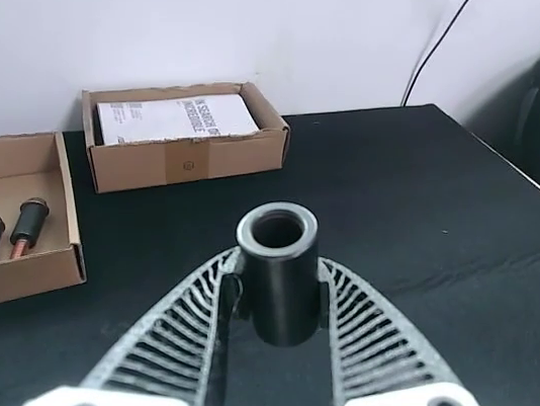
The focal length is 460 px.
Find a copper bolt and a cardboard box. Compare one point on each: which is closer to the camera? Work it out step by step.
Copper bolt: pixel (20, 246), depth: about 34.5 cm
Cardboard box: pixel (136, 165), depth: about 42.2 cm
Comparison: 34.5 < 42.2
Closer to the camera: copper bolt
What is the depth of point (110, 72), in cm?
47.9
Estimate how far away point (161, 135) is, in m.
0.455
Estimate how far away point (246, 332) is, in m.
0.332
